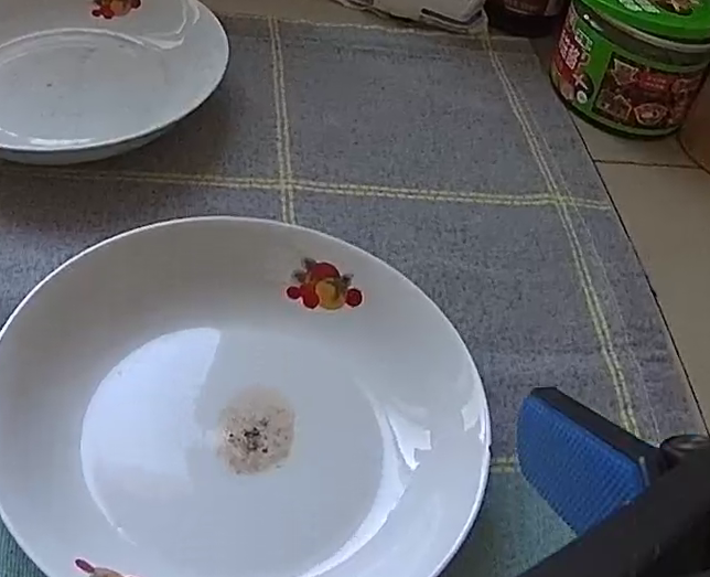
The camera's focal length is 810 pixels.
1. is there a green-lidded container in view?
yes, at the top right
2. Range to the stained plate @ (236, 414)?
Close to 31.1 cm.
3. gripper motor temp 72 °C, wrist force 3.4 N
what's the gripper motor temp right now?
The gripper motor is at 72 °C.
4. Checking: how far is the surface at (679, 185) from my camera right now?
46.8 cm, roughly.
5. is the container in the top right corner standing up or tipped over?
standing upright
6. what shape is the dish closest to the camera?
round
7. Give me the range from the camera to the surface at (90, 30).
45.8 cm, roughly.
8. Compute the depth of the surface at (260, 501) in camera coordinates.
28.9 cm, roughly.
